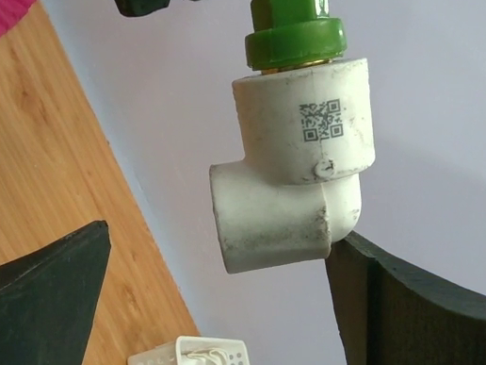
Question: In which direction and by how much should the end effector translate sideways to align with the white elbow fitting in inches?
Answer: right: 0.8 in

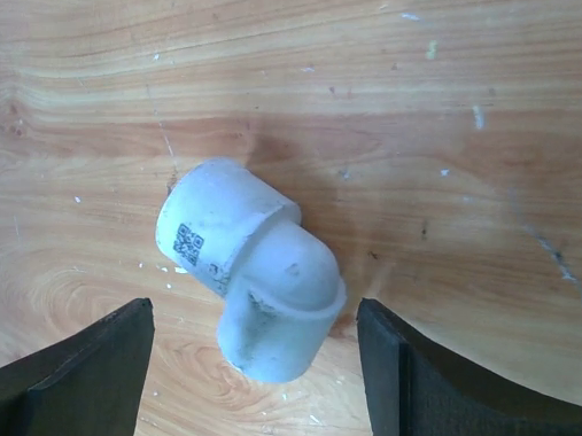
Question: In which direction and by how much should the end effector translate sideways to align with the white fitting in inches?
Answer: left: 0.2 in

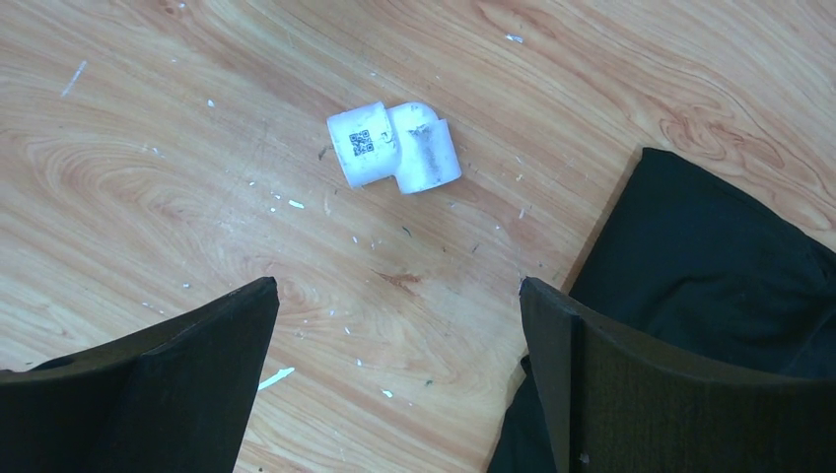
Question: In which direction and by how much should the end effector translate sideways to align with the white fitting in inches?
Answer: left: 0.2 in

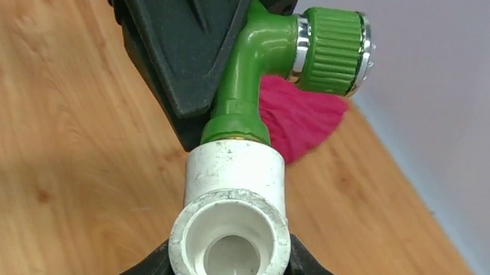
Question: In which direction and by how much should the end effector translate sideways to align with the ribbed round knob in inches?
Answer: right: 1.7 in

